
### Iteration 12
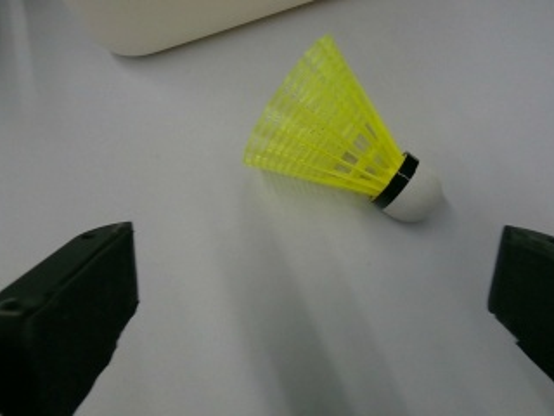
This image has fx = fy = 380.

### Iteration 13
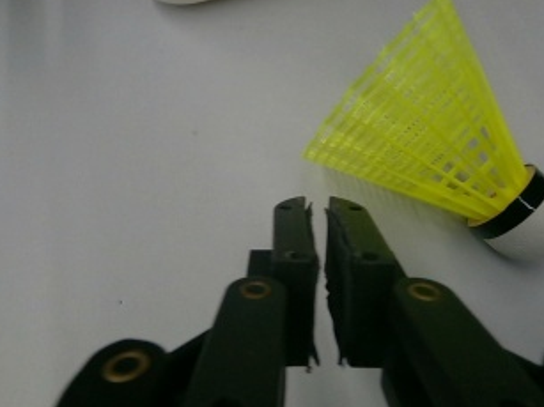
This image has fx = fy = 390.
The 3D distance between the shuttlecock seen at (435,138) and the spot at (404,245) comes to 4.1 cm.
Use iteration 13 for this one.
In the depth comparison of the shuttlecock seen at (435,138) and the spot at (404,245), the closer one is the shuttlecock seen at (435,138).
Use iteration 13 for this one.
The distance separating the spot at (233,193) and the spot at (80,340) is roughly 7.6 cm.
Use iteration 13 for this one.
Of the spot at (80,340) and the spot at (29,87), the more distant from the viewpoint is the spot at (29,87).
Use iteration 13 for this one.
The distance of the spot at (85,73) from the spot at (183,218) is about 9.2 cm.
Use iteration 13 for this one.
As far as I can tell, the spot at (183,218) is 14.9 cm from the camera.
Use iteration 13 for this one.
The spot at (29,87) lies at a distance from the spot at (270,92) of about 11.6 cm.
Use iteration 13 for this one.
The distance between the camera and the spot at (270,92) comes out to 16.5 cm.
